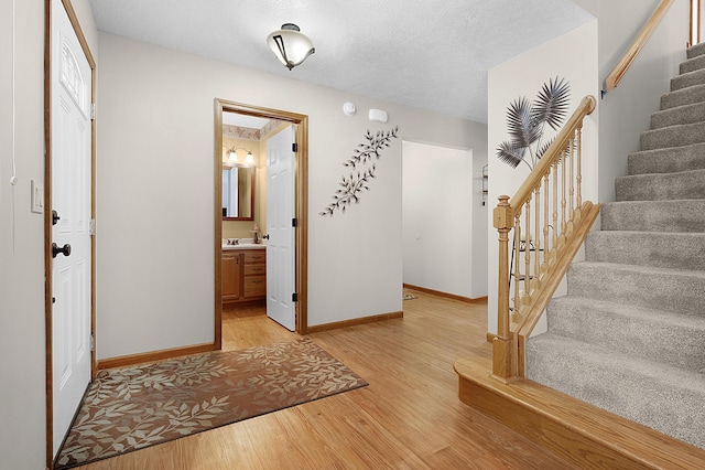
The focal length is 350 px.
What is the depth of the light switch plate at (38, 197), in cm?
132.8
